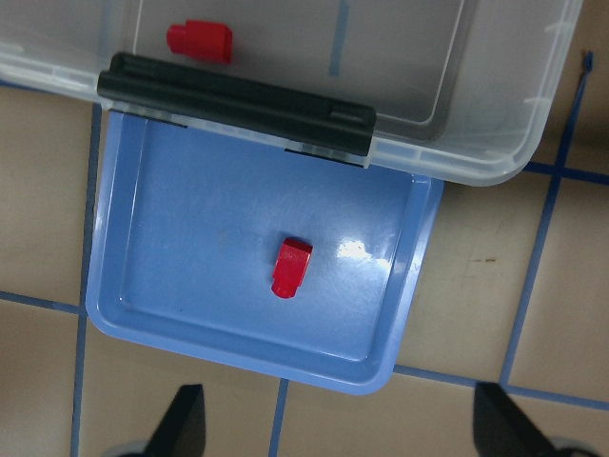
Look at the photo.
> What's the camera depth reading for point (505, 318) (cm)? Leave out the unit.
47.1
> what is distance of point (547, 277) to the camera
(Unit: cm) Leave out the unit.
46.1
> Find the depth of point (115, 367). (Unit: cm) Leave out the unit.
51.3
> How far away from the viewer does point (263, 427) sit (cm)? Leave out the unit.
51.2
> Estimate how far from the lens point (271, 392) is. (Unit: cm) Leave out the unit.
50.4
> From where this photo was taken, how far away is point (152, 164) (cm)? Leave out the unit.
46.6
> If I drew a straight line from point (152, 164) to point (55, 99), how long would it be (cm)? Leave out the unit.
12.4
